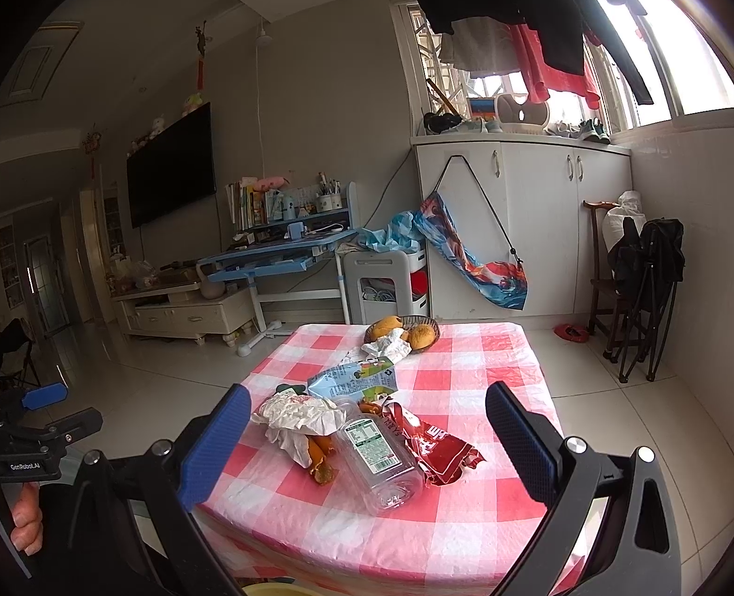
### Report the depth value at the carton at pixel (x=354, y=379).
A. 72 centimetres B. 152 centimetres C. 34 centimetres D. 321 centimetres
C

### Could you work out the distance between the red wrapper at pixel (x=438, y=447) and the carton at pixel (x=354, y=379)?
A. 10 centimetres B. 14 centimetres
B

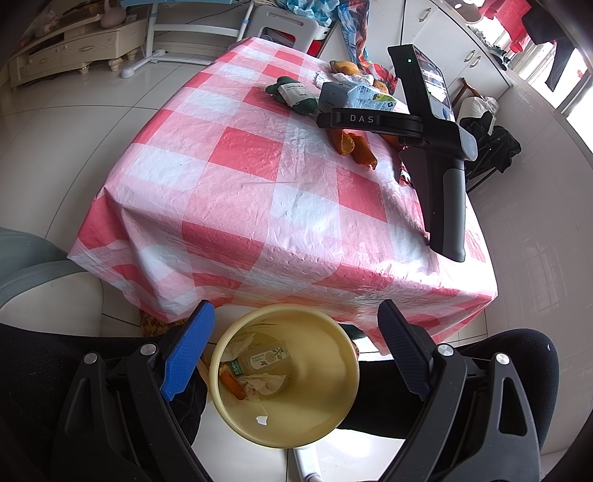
### Report the depth value at the point at (x=170, y=99).
A. 11 centimetres B. 19 centimetres C. 33 centimetres
B

### Could you work out the distance between the point at (x=206, y=194) and the point at (x=170, y=99)?
A. 15 centimetres B. 26 centimetres
A

